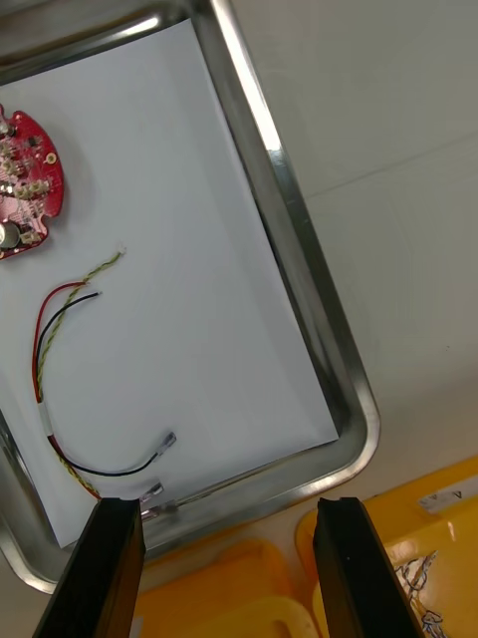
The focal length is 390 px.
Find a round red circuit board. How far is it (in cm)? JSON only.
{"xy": [26, 189], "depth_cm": 23.5}
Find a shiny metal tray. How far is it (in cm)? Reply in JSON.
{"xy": [299, 289], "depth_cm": 26.4}
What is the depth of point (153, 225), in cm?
26.1
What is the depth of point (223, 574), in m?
0.269
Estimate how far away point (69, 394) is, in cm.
26.7
